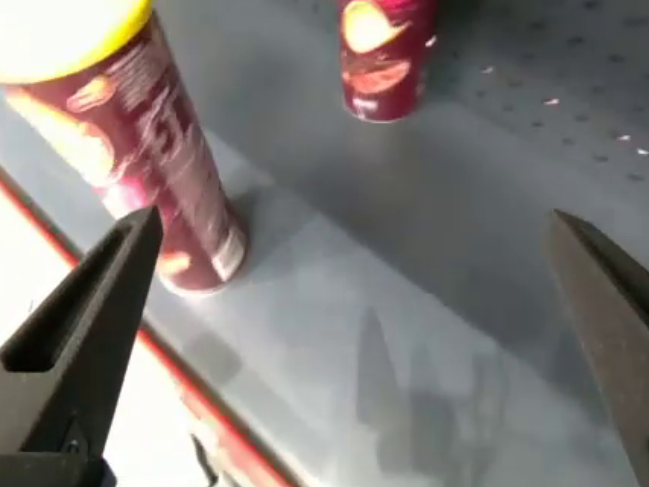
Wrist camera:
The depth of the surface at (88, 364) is 8.3 centimetres.
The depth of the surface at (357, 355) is 33.1 centimetres.
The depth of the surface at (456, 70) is 42.0 centimetres.
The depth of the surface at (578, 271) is 10.6 centimetres.
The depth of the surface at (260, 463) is 30.1 centimetres.
